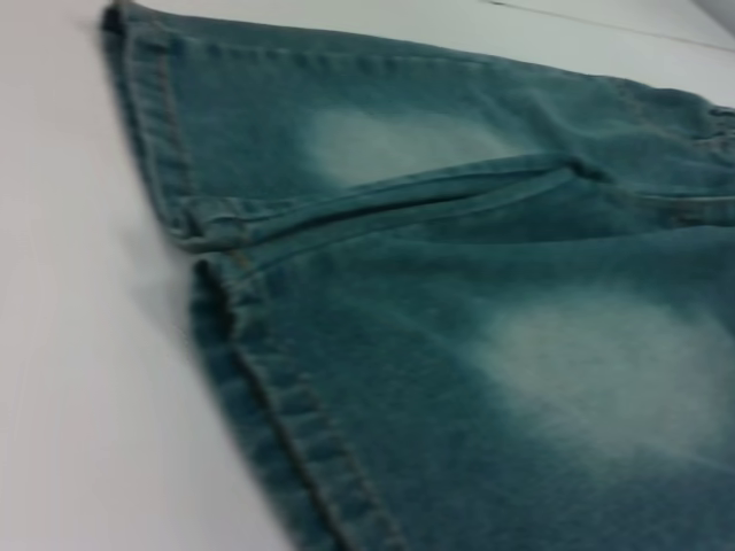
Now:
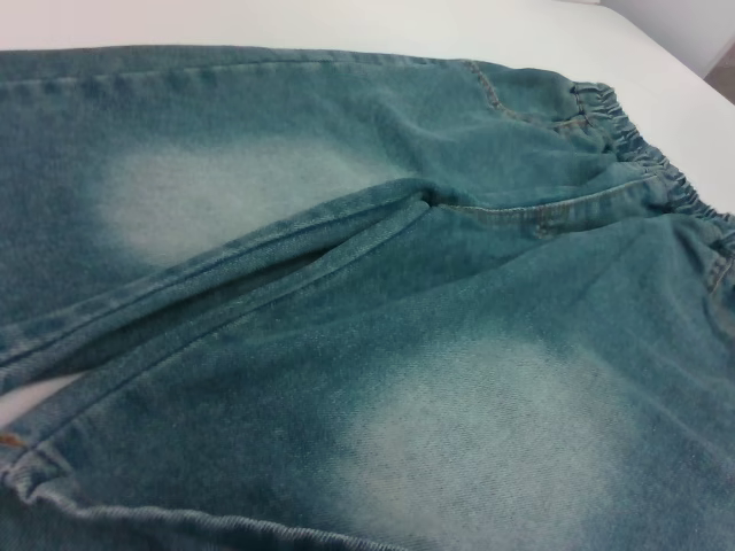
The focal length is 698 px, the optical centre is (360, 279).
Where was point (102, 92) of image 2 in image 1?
[309, 64]
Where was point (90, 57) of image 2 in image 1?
[302, 39]
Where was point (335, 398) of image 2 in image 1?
[483, 305]
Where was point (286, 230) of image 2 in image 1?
[453, 173]
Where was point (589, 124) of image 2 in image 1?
[728, 145]
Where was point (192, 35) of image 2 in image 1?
[377, 35]
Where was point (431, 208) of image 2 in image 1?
[578, 178]
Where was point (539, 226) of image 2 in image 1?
[675, 218]
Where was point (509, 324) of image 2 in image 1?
[639, 284]
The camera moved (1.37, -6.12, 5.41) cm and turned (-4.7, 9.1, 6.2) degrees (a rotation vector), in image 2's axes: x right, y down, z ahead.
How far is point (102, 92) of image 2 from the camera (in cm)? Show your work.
In image 1: (309, 64)
Lens distortion: small
Without the rotation = (309, 64) rotated by (4.7, -9.1, -6.2) degrees = (164, 6)
Shift in y = 6 − 92 = -86 px
Pixels from centre = 6 − 279 = -273 px
Depth = (focal length × move down − pixels from centre × move ahead) / shift = (698 × (-6.12) − (-273) × 5.41) / (-86) = (-4271.76 − (-1476.93)) / (-86) = -2794.83 / (-86) = 32.5 cm
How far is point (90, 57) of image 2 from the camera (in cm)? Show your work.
In image 1: (302, 39)
Lens distortion: small
Without the rotation = (302, 39) rotated by (4.7, -9.1, -6.2) degrees = (153, -21)
Shift in y = -21 − 57 = -78 px
Pixels from centre = -21 − 279 = -300 px
Depth = (focal length × move down − pixels from centre × move ahead) / shift = (698 × (-6.12) − (-300) × 5.41) / (-78) = (-4271.76 − (-1623)) / (-78) = -2648.76 / (-78) = 34.0 cm
